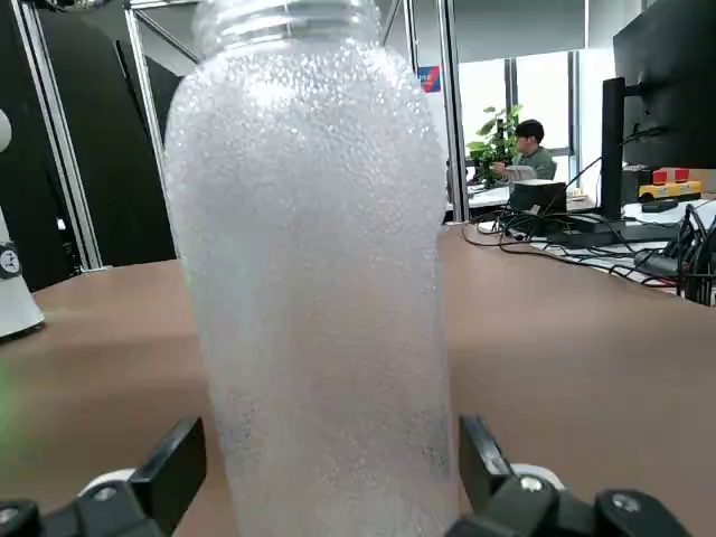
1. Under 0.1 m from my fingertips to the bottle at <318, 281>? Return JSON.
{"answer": true}
